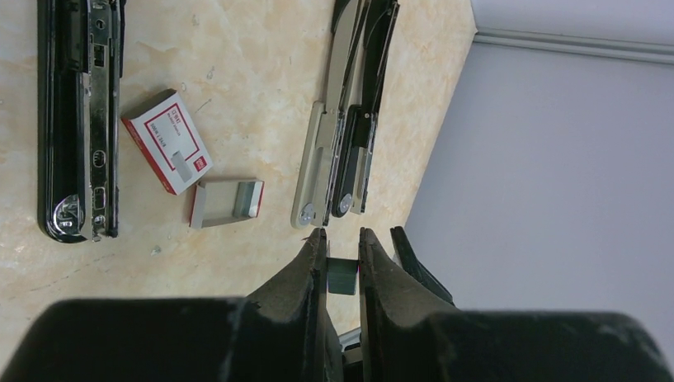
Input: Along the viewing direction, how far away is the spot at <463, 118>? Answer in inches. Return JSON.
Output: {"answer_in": 33.2}
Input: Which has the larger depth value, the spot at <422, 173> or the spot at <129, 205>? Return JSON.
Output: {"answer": "spot at <422, 173>"}
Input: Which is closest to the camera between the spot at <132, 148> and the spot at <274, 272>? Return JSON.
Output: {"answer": "spot at <132, 148>"}
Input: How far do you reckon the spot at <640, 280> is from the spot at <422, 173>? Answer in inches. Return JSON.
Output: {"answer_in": 17.7}
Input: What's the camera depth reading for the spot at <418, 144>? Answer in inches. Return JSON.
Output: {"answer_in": 27.9}
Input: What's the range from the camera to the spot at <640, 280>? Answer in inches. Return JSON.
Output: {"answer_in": 25.4}
